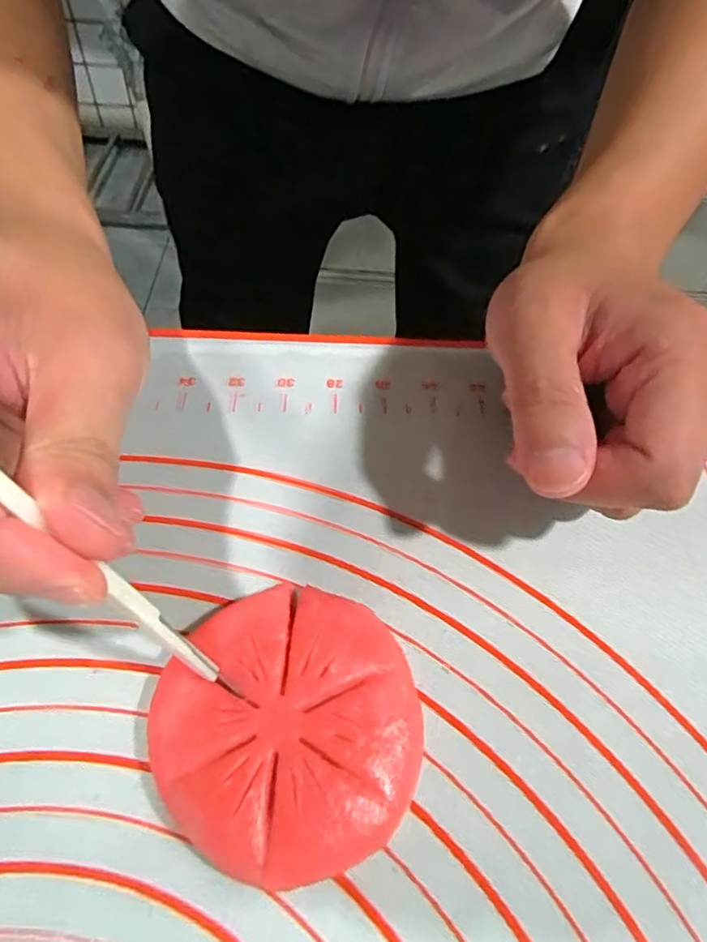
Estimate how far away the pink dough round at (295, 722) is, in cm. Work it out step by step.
Endpoints: (284, 583), (284, 890)
Physical span ≈ 8.3 cm
Span in the image = 890 - 583 = 307 px
Focal length ≈ 600 px
Distance = focal length * physical span / span in the image = 600 * 8.3 / 307 = 16.2 cm
